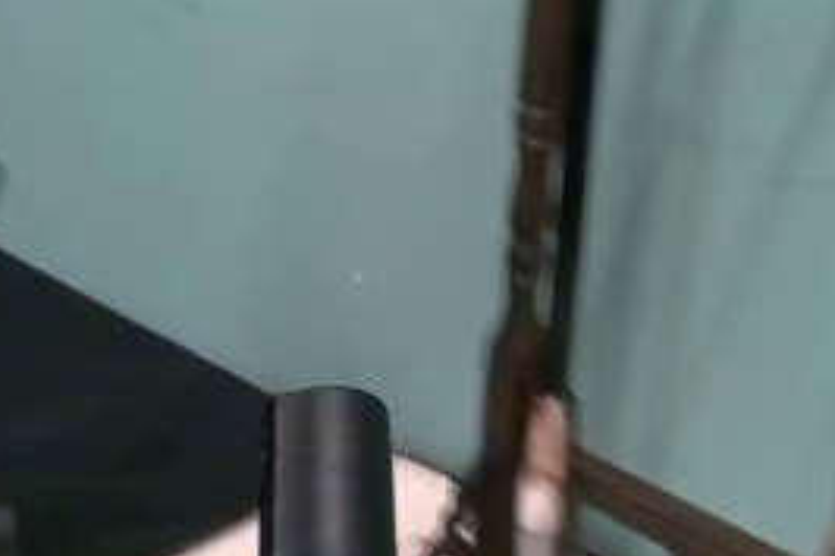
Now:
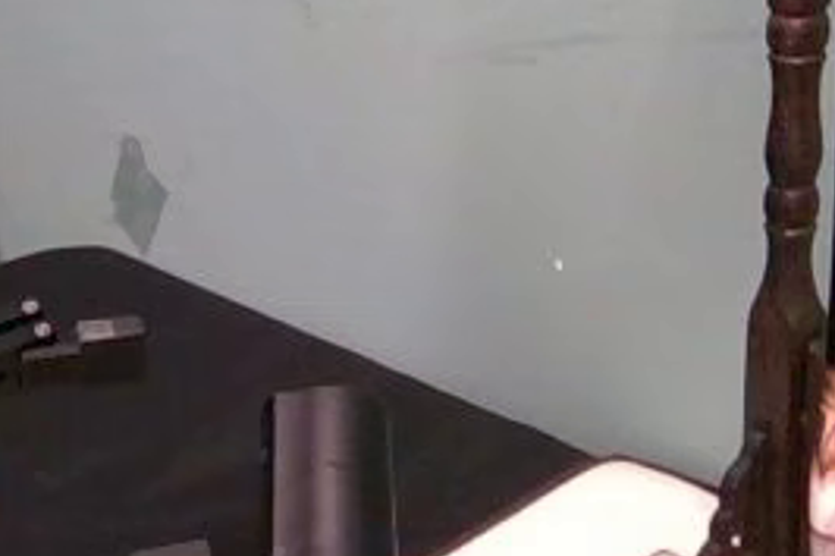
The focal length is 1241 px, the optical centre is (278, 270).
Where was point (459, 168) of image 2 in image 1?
[276, 182]
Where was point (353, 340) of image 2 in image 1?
[171, 329]
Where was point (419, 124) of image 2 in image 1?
[243, 138]
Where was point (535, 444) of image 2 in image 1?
hidden
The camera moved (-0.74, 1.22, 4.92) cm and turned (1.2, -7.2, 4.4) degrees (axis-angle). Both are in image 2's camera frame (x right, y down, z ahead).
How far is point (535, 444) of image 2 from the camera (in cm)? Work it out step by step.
Same point in image 1: hidden, so can't triangulate
Depth by eye ≈ 50.5 cm
